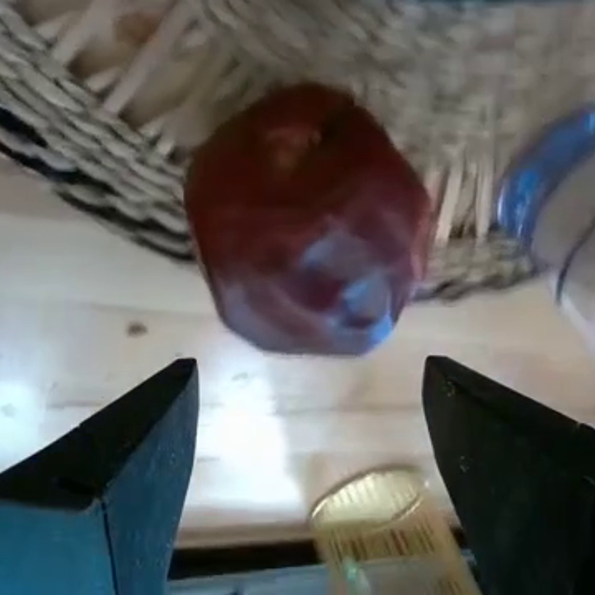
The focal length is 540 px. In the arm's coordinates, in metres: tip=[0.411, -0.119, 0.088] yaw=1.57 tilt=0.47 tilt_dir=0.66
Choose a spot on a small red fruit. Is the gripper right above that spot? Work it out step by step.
Small red fruit: pixel (309, 222)
Going straight down, the gripper lands at: (288, 312)
Error right in the picture ≈ 0.006 m
Error up in the picture ≈ 0.020 m
Picture right, in the arm's axes = (cos(yaw), sin(yaw)) = (cos(1.57), sin(1.57)) = (0.001, 1.000)
Picture up, in the arm's axes = (-sin(yaw), cos(yaw)) = (-1.000, 0.001)
Move = error right · picture right + error up · picture up = 0.006 · (0.001, 1.000) + 0.020 · (-1.000, 0.001) = (-0.020, 0.006) m
New position = tip + move = (0.411, -0.119) + (-0.020, 0.006) = (0.391, -0.113) m
Distance to move = √((-0.020)² + 0.006²) = 0.021 m
Lined up (within 0.02 m)? 0.021 ≥ 0.02, so no
